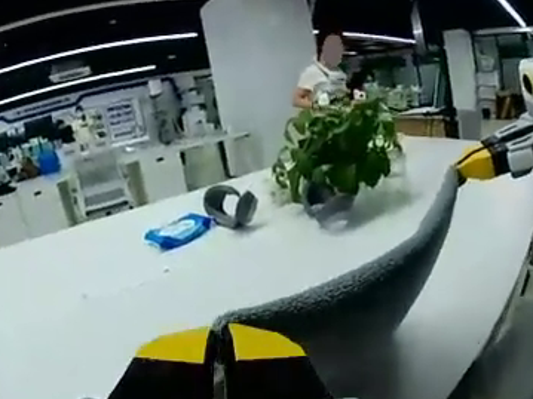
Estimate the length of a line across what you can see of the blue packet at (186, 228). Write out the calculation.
True size ≈ 18.8 cm
Edge pixels: (151, 244), (211, 218)
Size in the image = √((211 − 151)² + (244 − 218)²) = 65 px
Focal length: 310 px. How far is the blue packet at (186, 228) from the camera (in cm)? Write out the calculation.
Depth = focal length × true size / size in the image = 310 × 18.8 / 65 = 89.7 cm
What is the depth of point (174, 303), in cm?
55.7
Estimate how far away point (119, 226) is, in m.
1.04
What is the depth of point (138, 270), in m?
0.71
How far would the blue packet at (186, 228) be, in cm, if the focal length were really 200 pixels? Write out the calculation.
Depth = focal length × true size / size in the image = 200 × 18.8 / 65 = 57.8 cm
